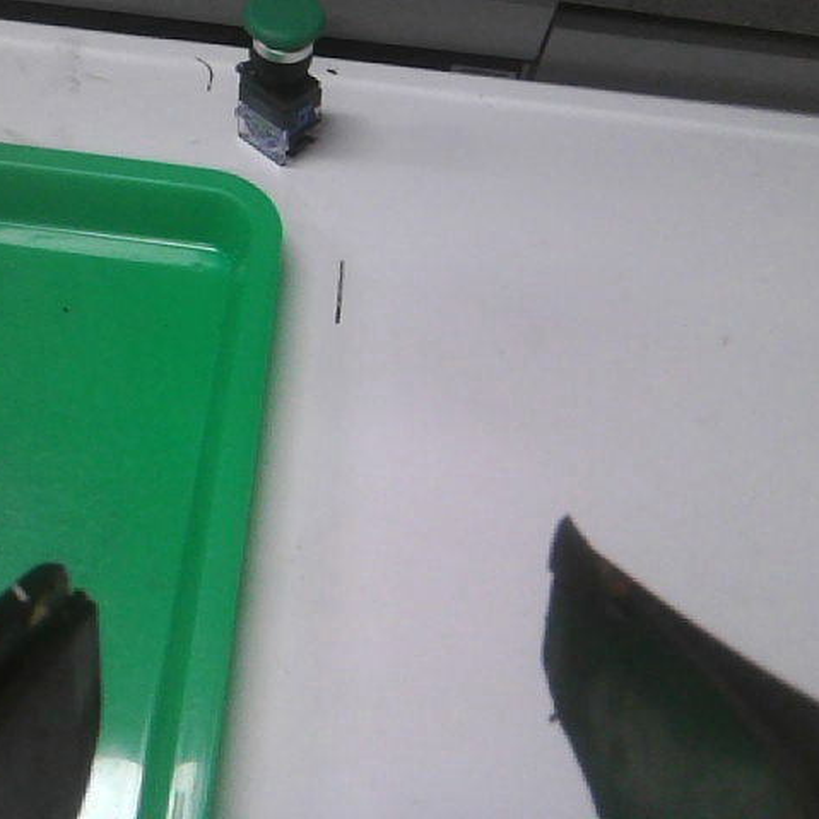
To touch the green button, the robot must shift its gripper 1 centimeter to the left, 9 centimeters up and 32 centimeters forward.
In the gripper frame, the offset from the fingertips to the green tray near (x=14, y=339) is 13 centimeters to the left, 4 centimeters down and 26 centimeters forward.
